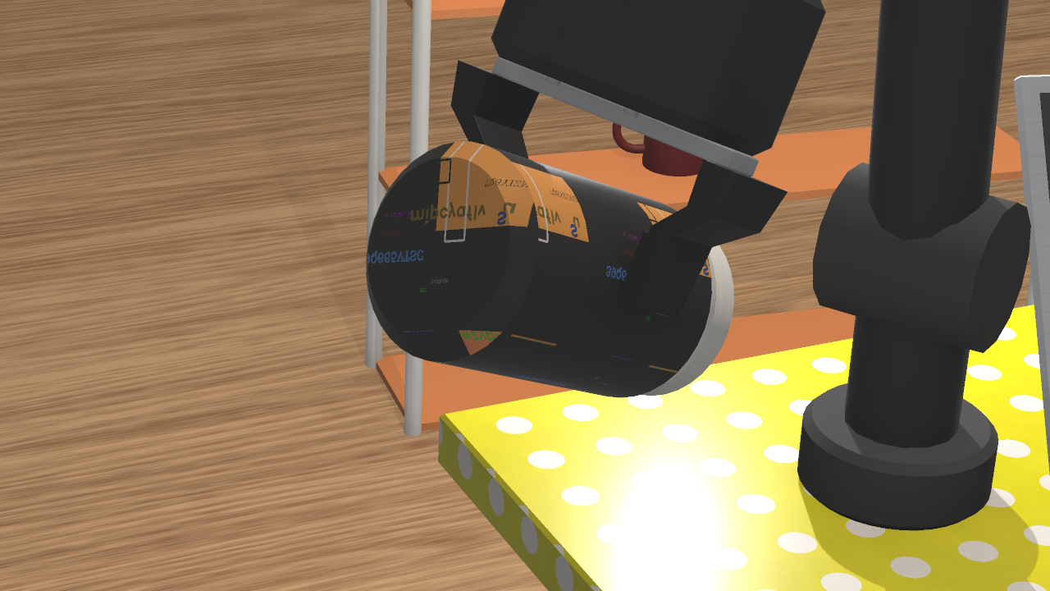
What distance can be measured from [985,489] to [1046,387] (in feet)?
0.191

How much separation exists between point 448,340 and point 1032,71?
2.989 meters

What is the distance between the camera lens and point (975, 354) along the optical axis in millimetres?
1189

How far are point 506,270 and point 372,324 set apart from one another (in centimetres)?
182.0

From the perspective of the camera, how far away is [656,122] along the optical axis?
0.691 metres

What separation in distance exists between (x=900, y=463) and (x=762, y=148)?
0.347m

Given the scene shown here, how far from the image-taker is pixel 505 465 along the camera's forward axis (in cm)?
105.9

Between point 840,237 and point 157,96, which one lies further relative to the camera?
point 157,96

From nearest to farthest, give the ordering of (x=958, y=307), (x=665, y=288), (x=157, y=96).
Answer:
1. (x=665, y=288)
2. (x=958, y=307)
3. (x=157, y=96)

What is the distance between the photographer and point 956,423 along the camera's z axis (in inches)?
40.53

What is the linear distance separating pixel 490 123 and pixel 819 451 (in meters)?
0.349

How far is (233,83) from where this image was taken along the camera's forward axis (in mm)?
3311

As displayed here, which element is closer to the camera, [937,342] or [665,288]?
[665,288]

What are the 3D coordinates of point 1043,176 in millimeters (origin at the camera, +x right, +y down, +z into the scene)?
(247, -57, 1050)

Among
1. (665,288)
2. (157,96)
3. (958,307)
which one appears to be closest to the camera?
(665,288)

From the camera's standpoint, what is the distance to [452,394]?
2418mm

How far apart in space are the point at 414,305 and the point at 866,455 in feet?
1.298

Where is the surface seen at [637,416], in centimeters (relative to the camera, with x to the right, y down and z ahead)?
(5.7, 6.1, 110.9)

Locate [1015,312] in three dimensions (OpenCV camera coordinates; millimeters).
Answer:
(276, 9, 1239)

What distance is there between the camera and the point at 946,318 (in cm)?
97.2

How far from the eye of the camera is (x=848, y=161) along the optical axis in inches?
97.25

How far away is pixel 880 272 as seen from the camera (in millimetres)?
981
